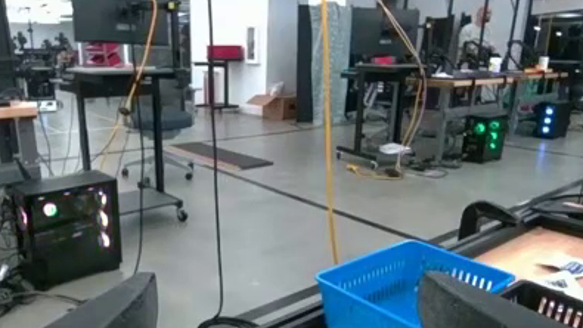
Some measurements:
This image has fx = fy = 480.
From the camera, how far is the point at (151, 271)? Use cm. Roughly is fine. About 192 centimetres
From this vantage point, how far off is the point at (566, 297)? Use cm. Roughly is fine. About 41 centimetres
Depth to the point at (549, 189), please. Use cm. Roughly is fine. About 302 centimetres
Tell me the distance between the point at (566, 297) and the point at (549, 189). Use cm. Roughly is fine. About 292 centimetres
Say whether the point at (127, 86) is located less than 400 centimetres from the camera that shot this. Yes
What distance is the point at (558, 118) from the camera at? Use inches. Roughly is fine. About 162 inches
